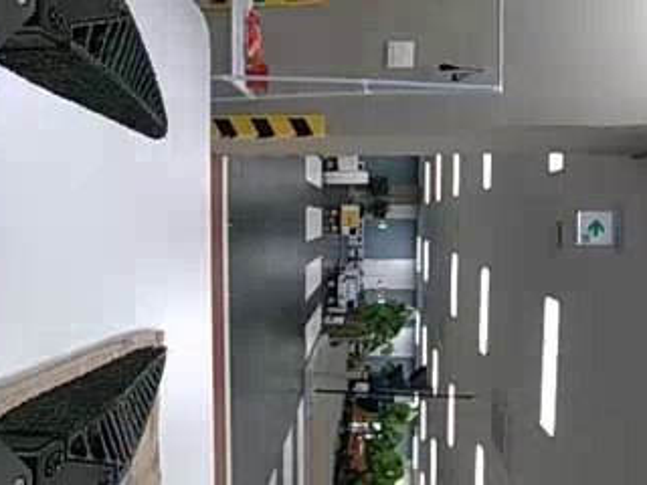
Which is farther out, point 298,425 or point 508,389?
Point 298,425.
Is point 569,102 nearer to the camera than point 601,350, or the other way round?
Point 569,102.
Which of point 496,366 and point 350,118 is at the greater distance from the camera?
Point 496,366.
Are the camera and point 324,102 separated by more than 100 centimetres? Reply YES or NO.
YES.
